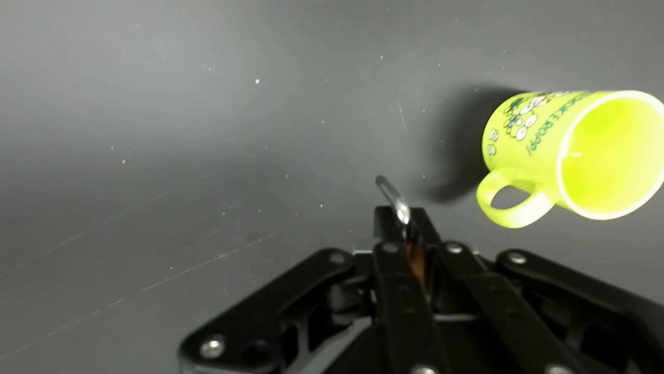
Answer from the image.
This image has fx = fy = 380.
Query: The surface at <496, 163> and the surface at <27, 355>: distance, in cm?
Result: The distance is about 42.8cm.
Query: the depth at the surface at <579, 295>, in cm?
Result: Maybe 10.2cm.
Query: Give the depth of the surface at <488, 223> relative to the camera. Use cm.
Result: I'd estimate 36.2cm.
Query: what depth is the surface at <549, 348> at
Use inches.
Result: The camera is 3.0in from the surface at <549, 348>.
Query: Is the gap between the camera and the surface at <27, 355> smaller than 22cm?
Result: nope
